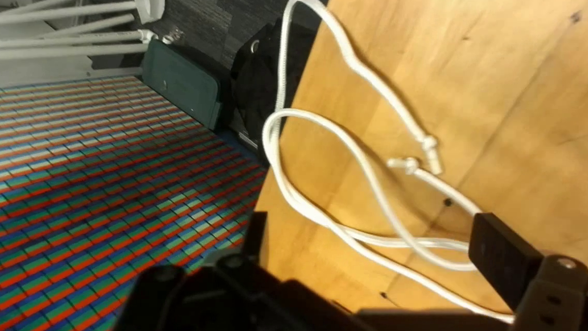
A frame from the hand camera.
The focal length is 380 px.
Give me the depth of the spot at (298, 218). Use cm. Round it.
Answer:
Approx. 34 centimeters
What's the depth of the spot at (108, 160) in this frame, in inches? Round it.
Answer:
Approx. 42 inches
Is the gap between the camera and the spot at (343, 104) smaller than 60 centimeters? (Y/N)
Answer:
Y
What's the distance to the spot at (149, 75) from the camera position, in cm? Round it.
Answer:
Approx. 160 centimeters
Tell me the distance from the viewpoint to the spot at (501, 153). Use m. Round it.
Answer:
Approx. 0.24 meters
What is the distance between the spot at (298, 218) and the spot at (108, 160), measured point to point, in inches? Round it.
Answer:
Approx. 36 inches
